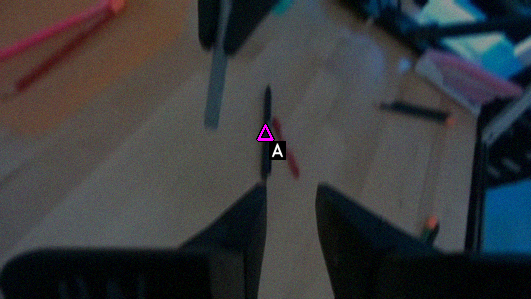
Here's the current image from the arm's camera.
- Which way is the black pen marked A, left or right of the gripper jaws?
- Left
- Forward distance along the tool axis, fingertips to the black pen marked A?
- Around 24.8 cm
